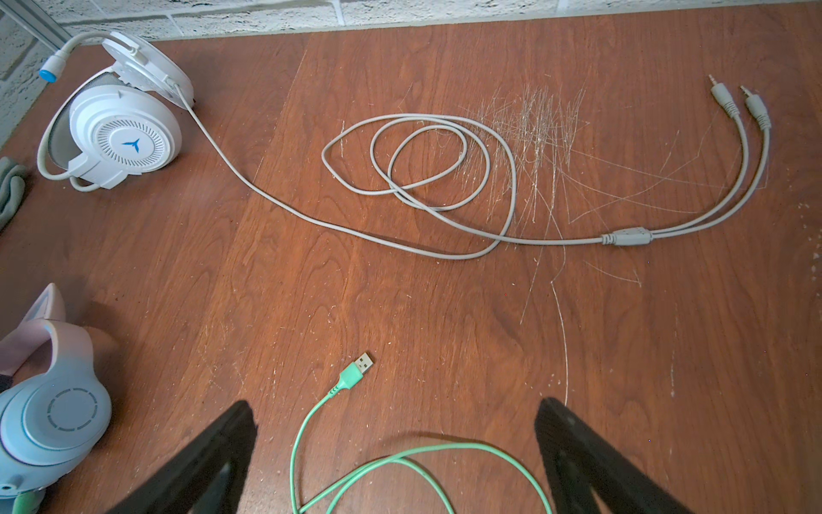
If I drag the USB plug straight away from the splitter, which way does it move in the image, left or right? left
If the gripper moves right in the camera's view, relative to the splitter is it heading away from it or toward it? toward it
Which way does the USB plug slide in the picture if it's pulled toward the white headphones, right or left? left
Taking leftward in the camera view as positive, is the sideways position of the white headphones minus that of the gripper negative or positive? positive
